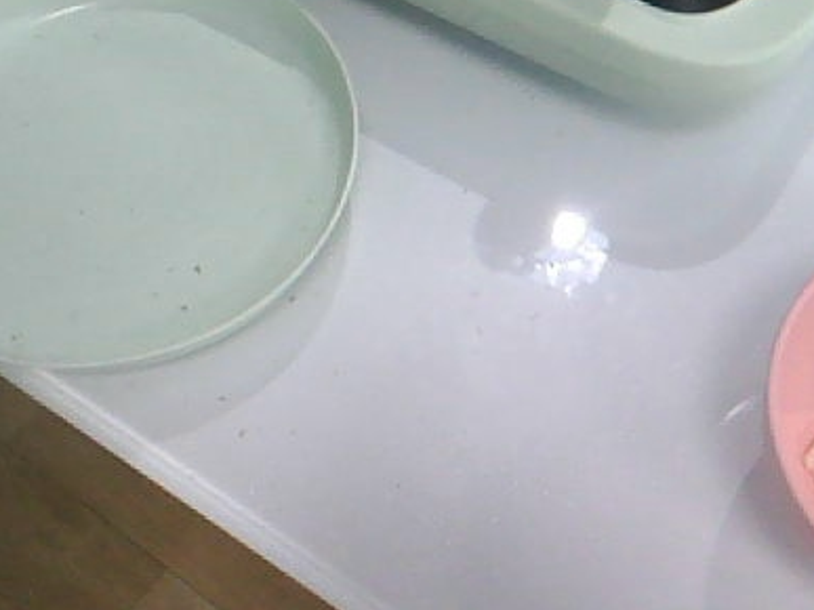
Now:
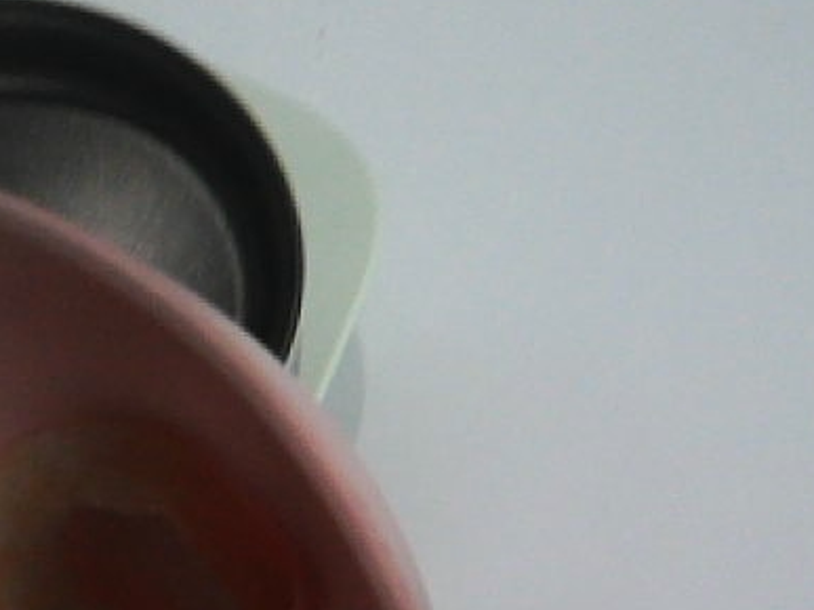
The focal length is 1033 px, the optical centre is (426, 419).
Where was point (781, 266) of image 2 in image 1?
out of view
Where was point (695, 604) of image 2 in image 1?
out of view
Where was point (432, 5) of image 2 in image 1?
out of view
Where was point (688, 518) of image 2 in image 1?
out of view
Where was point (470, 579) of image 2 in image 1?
out of view
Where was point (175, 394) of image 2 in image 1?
out of view
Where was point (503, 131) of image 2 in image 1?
out of view
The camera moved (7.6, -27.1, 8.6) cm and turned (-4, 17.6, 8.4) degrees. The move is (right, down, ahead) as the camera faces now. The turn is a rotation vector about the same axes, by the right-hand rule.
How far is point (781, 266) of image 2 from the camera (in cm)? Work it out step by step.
Same point in image 1: out of view, so can't triangulate
Depth by eye ≈ 45.2 cm
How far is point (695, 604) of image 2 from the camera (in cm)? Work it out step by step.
Same point in image 1: out of view, so can't triangulate
Depth by eye ≈ 39.2 cm
